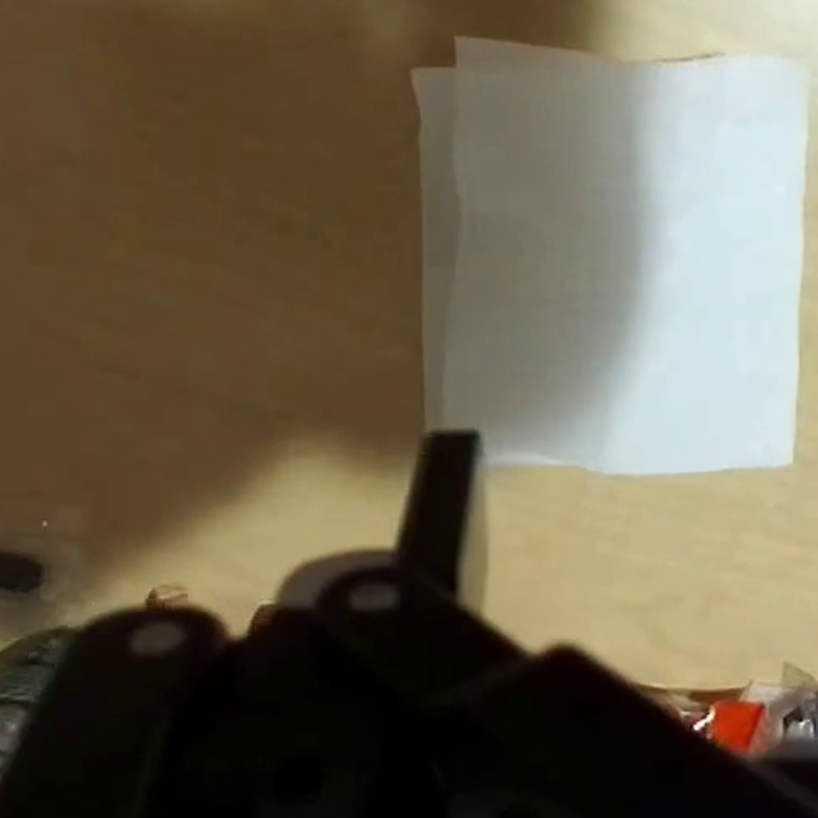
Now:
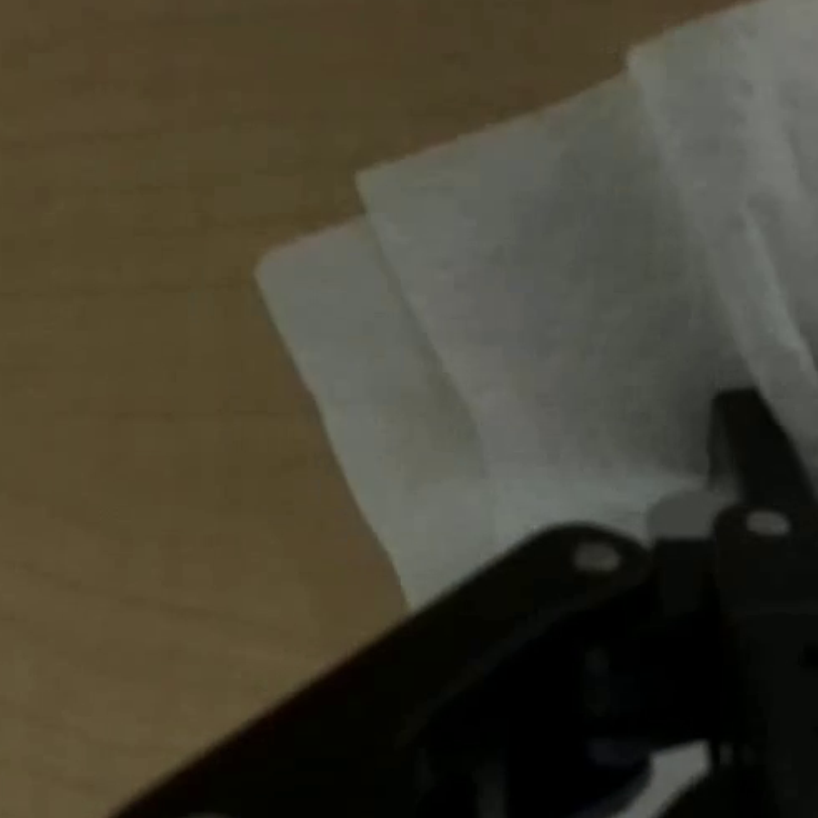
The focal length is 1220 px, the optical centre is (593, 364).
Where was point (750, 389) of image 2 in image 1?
moved
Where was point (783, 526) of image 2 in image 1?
on the gripper
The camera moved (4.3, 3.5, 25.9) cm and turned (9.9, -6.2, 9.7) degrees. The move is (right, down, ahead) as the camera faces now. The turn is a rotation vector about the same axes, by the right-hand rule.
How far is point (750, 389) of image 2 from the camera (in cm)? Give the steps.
Same point in image 1: it moved, so can't triangulate
Depth: about 16.5 cm
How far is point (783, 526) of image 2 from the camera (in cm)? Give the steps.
Same point in image 1: it moves with the camera, so can't triangulate
Depth: about 12.8 cm
